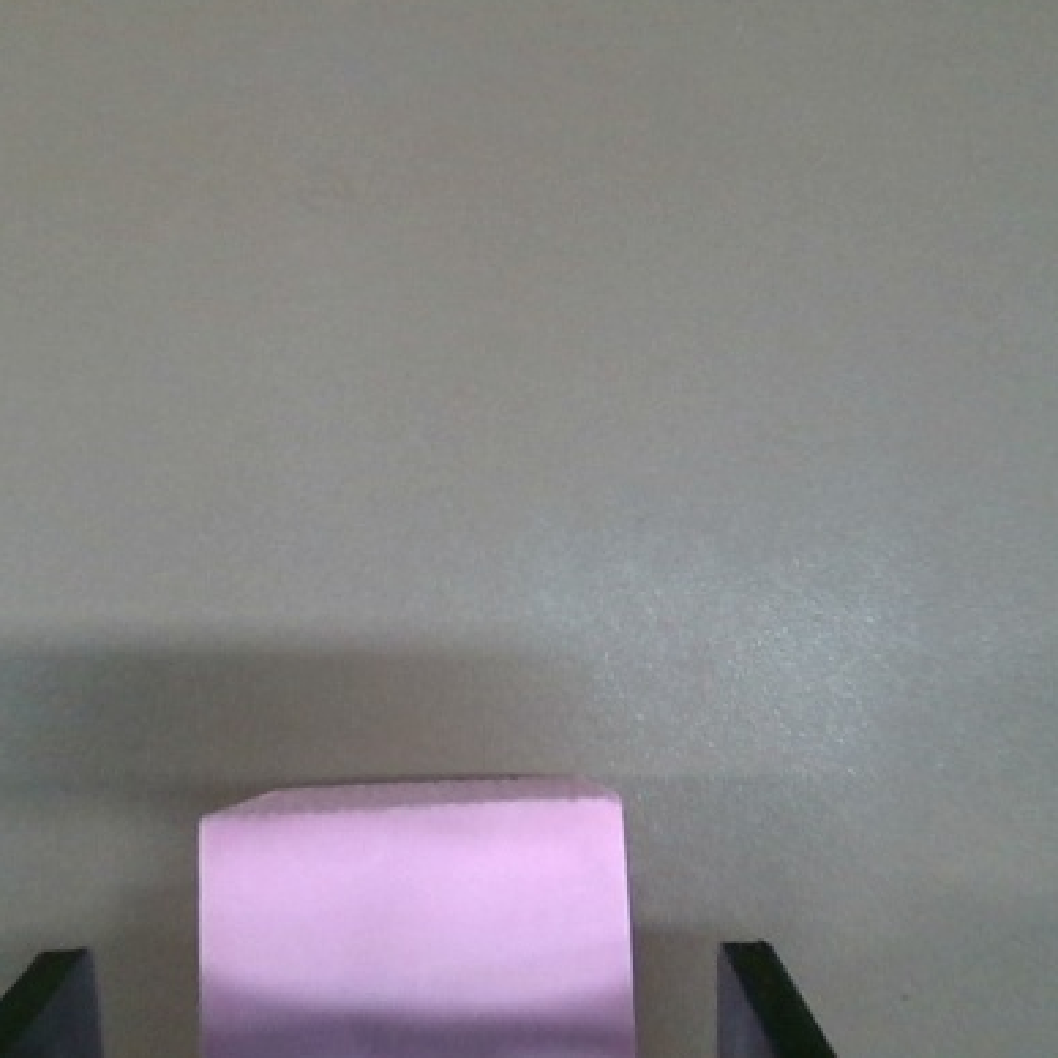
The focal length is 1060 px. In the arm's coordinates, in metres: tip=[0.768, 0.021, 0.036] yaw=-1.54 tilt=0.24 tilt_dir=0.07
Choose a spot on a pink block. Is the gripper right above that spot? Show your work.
Pink block: at (424, 1043)
Where the gripper would land: (411, 961)
Error right in the image: about 0.004 m
Error up in the image: about -0.005 m
Image right, in the arm's axes = (cos(yaw), sin(yaw)) = (cos(-1.54), sin(-1.54)) = (0.031, -1.000)
Image up, in the arm's axes = (-sin(yaw), cos(yaw)) = (1.000, 0.031)
Move = error right * image right + error up * image up = 0.004 * (0.031, -1.000) + (-0.005) * (1.000, 0.031) = (-0.005, -0.004) m
Goal = tip + move = (0.768, 0.021) + (-0.005, -0.004) = (0.763, 0.017) m
Length of the move = sqrt((-0.005)^2 + (-0.004)^2) = 0.006 m
Lined up (within 0.02 m)? 0.006 < 0.02, so yes
